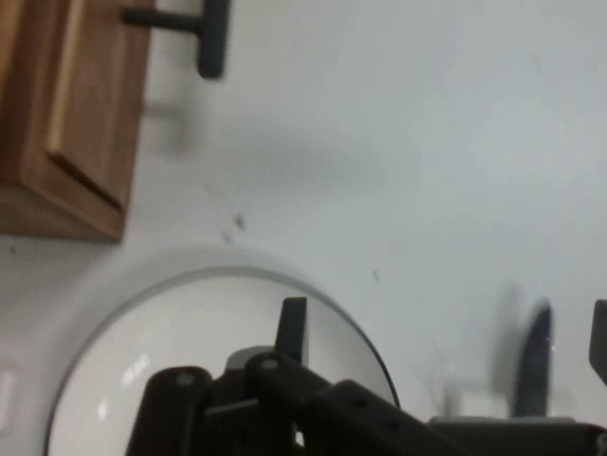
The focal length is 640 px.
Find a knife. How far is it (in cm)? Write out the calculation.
Pixel: (534, 354)
Endpoints: (518, 358), (551, 362)
Span in pixels = √((551 - 518)² + (362 - 358)²) = 33 px
True span ≈ 1.8 cm
Depth = focal length × true span / span in pixels = 640 × 1.8 / 33 = 34.9 cm
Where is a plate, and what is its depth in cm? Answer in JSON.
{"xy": [138, 361], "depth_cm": 35.2}
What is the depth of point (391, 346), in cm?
37.8
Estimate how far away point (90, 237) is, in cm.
36.4
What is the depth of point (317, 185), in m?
0.399
